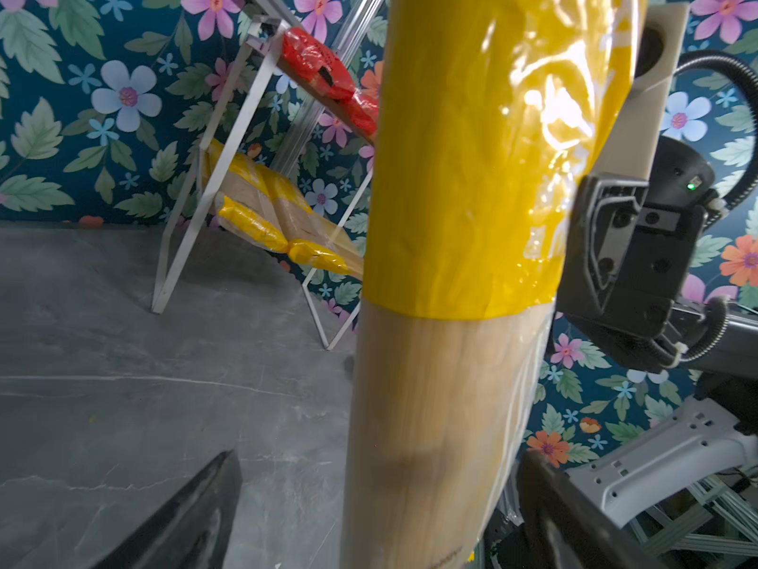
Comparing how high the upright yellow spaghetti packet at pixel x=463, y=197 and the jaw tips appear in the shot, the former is higher.
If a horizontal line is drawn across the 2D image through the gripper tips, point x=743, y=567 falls below it.
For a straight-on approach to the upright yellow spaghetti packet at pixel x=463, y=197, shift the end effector 17 mm right and 74 mm up.
